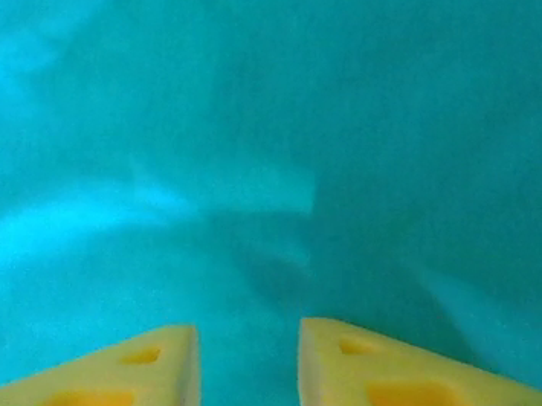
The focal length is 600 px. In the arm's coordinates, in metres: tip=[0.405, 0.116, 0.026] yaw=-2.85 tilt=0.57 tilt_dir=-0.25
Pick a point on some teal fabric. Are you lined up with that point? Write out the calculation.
Teal fabric: pixel (238, 48)
Going straight down, the gripper lands at: (275, 324)
Error right in the image ≈ -0.005 m
Error up in the image ≈ 0.046 m
Image right, in the arm's axes = (cos(yaw), sin(yaw)) = (cos(-2.85), sin(-2.85)) = (-0.958, -0.287)
Image up, in the arm's axes = (-sin(yaw), cos(yaw)) = (0.287, -0.958)
Move = error right × image right + error up × image up = -0.005 × (-0.958, -0.287) + 0.046 × (0.287, -0.958) = (0.018, -0.043) m
New position = tip + move = (0.405, 0.116) + (0.018, -0.043) = (0.423, 0.073) m
Length of the move = √(0.018² + (-0.043)²) = 0.047 m
Lined up (within 0.02 m)? 0.047 ≥ 0.02, so no
